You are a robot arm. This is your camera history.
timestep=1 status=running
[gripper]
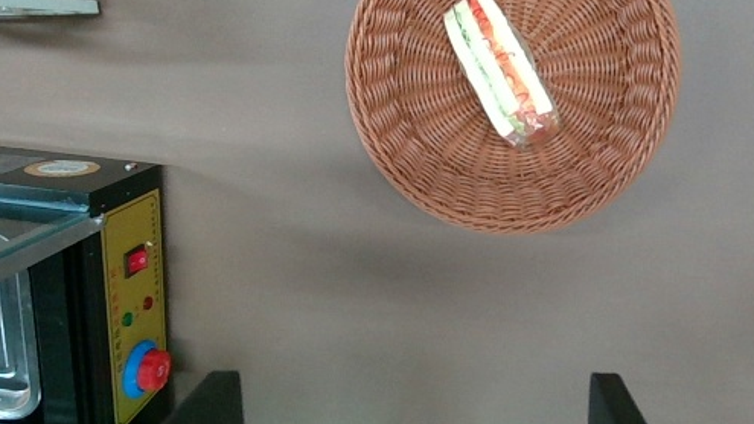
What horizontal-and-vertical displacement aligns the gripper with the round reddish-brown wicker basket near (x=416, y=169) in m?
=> left: 0.03 m and up: 0.01 m
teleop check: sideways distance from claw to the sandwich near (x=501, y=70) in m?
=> right: 0.04 m
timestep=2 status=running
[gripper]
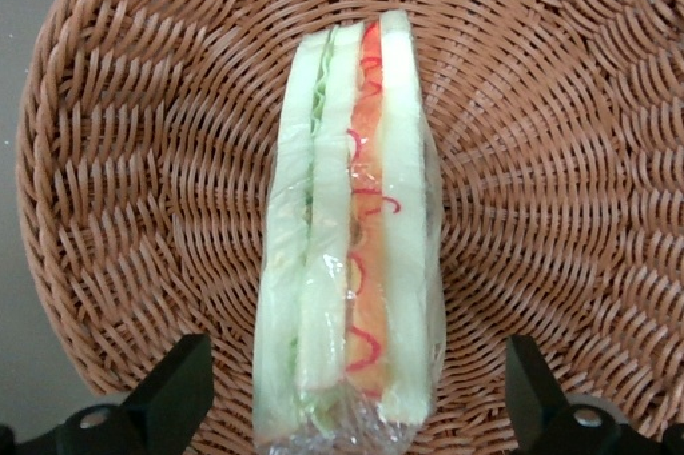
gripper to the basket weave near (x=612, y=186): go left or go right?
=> right
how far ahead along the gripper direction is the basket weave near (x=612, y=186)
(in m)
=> 0.07 m
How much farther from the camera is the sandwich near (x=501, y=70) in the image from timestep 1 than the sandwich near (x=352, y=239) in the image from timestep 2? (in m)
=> 0.33 m
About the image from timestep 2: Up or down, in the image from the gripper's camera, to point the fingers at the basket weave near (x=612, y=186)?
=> up
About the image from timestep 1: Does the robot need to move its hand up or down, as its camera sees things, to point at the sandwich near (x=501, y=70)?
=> up
